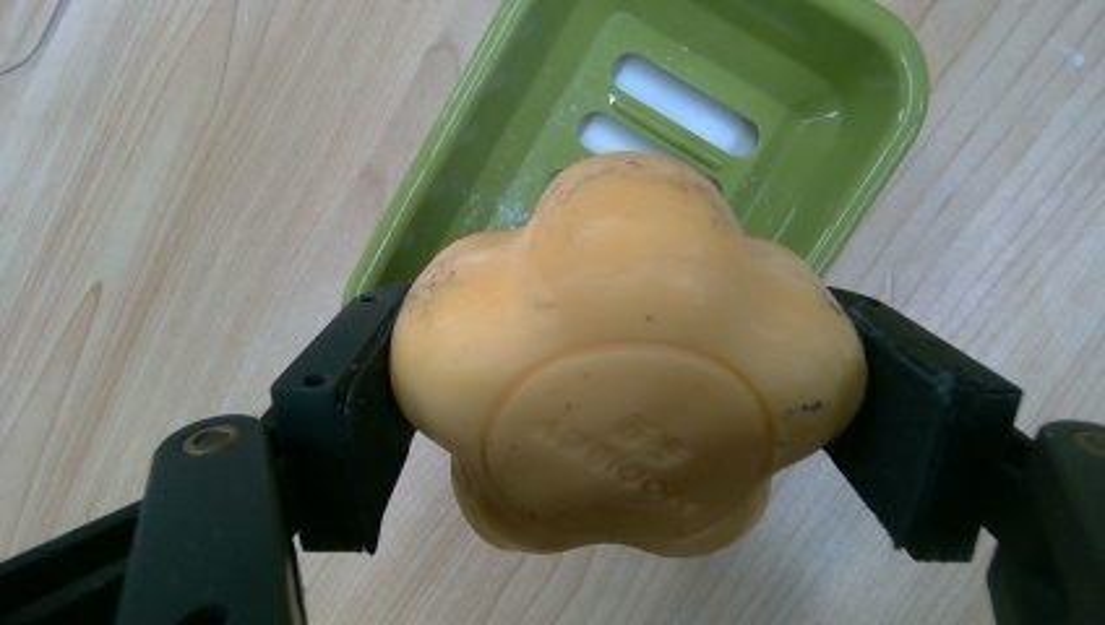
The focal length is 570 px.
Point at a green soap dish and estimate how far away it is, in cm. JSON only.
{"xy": [798, 74], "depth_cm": 13.8}
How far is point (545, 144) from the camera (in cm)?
15.0
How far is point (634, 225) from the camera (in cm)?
5.6
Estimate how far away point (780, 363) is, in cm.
6.2
